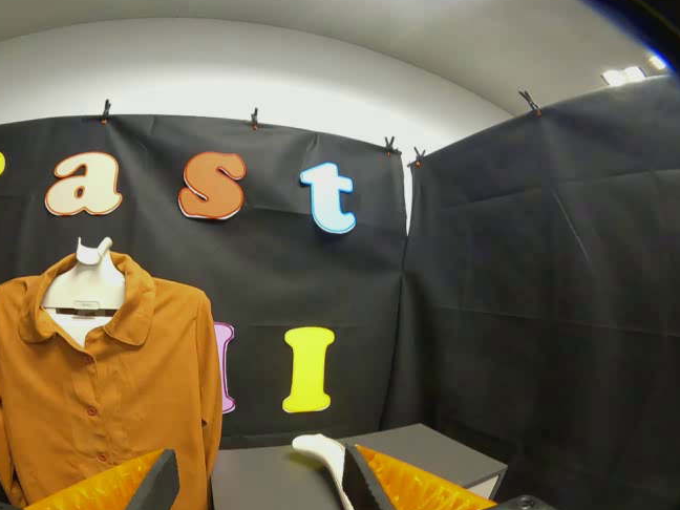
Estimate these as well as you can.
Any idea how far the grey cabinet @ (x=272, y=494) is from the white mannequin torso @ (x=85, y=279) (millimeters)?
roughly 510 mm
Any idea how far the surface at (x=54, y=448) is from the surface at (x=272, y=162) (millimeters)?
roughly 1053 mm
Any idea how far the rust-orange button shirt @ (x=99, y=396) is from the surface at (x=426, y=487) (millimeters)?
roughly 509 mm
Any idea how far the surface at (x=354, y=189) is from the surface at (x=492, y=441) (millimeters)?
roughly 1023 mm
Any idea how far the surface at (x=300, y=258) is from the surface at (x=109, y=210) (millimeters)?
roughly 592 mm
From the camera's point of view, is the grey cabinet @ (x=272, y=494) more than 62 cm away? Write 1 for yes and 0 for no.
0
